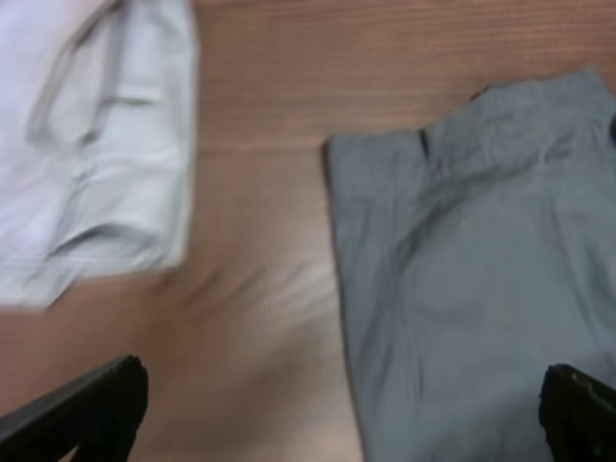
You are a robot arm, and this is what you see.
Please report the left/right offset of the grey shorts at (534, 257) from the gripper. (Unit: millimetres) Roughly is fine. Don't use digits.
right one hundred fifty-three millimetres
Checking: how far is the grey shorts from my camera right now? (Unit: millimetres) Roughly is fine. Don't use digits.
three hundred thirty-nine millimetres
